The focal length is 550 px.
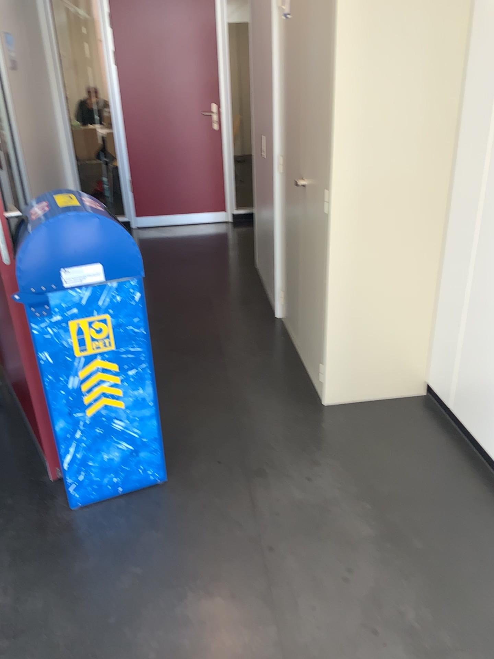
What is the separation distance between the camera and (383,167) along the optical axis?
7.04 feet

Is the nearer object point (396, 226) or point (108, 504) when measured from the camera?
point (108, 504)

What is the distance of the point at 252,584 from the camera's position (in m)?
1.71

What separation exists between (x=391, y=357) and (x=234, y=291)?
5.37 feet

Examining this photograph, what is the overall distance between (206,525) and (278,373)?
1080 millimetres

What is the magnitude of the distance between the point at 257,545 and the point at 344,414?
0.86m

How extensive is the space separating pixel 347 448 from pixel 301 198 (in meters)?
1.19

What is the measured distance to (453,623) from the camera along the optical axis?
5.16ft

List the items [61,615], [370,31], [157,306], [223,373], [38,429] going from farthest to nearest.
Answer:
[157,306]
[223,373]
[38,429]
[370,31]
[61,615]

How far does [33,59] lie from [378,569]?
3.97 m

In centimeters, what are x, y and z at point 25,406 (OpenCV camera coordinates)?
(-91, 32, 224)

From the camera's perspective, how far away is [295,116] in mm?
2607

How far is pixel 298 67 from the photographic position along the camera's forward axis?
245 centimetres

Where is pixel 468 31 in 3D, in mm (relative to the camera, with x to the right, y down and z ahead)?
(789, -1062, 1958)

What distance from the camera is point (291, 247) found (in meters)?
3.00

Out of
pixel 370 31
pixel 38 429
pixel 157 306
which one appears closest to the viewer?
pixel 370 31

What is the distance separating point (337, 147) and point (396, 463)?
49.9 inches

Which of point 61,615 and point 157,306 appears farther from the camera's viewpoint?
point 157,306

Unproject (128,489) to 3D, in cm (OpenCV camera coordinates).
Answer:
(-46, 62, 209)

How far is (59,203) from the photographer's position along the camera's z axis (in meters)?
1.73

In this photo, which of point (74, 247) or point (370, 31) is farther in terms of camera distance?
point (370, 31)

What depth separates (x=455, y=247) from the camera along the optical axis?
7.23 feet

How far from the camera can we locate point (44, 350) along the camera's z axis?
1758 mm
